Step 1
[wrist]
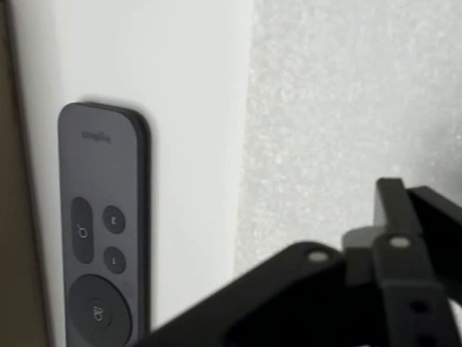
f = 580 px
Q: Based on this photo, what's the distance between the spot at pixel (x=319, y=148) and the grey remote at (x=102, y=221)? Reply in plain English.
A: A straight line from the spot at pixel (x=319, y=148) to the grey remote at (x=102, y=221) would be 11.2 cm long.
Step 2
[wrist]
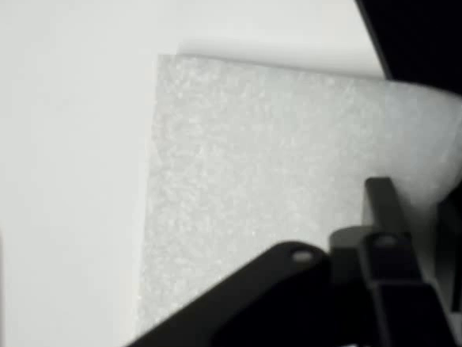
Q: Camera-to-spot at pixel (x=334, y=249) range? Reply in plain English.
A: The camera sees the spot at pixel (x=334, y=249) at a depth of 13.2 cm.
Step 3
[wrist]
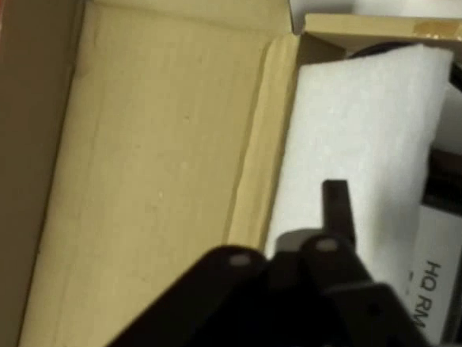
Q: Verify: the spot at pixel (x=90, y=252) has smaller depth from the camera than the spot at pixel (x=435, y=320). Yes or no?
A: no
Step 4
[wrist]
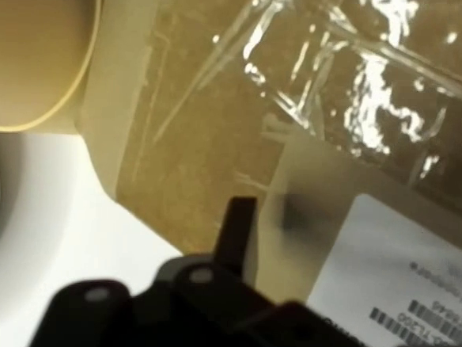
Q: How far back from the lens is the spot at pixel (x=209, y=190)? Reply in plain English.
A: From where the picture was taken, the spot at pixel (x=209, y=190) is about 18.6 cm away.
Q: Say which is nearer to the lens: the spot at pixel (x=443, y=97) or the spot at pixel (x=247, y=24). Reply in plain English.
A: Of the spot at pixel (x=443, y=97) and the spot at pixel (x=247, y=24), the shallower in depth is the spot at pixel (x=443, y=97).
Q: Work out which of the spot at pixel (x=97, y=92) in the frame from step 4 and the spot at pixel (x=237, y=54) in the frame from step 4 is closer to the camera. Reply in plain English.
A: For the spot at pixel (x=97, y=92) in the frame from step 4 versus the spot at pixel (x=237, y=54) in the frame from step 4, closer to the camera is the spot at pixel (x=237, y=54) in the frame from step 4.
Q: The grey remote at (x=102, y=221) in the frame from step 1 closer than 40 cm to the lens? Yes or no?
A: yes
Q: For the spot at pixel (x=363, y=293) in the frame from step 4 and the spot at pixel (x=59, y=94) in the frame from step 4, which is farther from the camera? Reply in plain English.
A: Of the spot at pixel (x=363, y=293) in the frame from step 4 and the spot at pixel (x=59, y=94) in the frame from step 4, the more distant from the viewpoint is the spot at pixel (x=59, y=94) in the frame from step 4.
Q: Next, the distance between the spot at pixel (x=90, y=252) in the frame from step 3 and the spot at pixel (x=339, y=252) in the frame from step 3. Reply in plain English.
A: A string stretched from the spot at pixel (x=90, y=252) in the frame from step 3 to the spot at pixel (x=339, y=252) in the frame from step 3 would measure 21.7 cm.
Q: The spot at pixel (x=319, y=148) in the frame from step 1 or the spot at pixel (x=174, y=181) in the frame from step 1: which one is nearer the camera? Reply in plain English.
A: Checking the spot at pixel (x=319, y=148) in the frame from step 1 against the spot at pixel (x=174, y=181) in the frame from step 1, the one with less depth is the spot at pixel (x=319, y=148) in the frame from step 1.
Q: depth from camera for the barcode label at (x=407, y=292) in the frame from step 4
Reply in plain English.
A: The estimated depth of the barcode label at (x=407, y=292) in the frame from step 4 from the camera is 15.3 cm.
